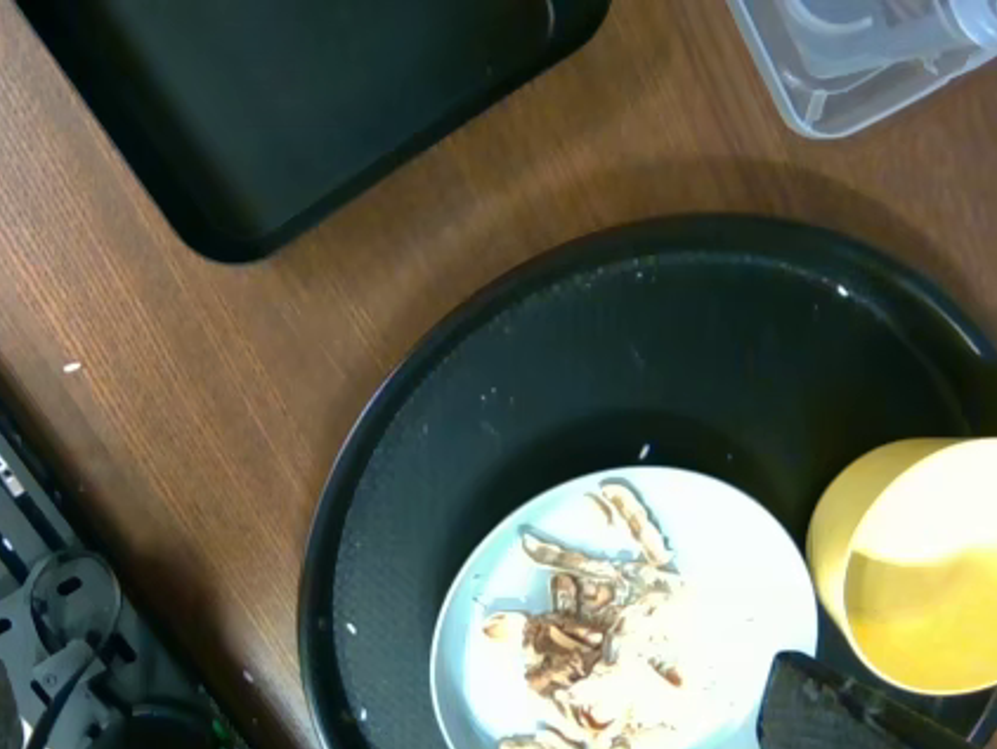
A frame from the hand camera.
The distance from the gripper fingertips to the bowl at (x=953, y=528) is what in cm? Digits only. 38.4
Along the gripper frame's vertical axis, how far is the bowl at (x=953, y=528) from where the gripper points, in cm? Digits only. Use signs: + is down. 13.3
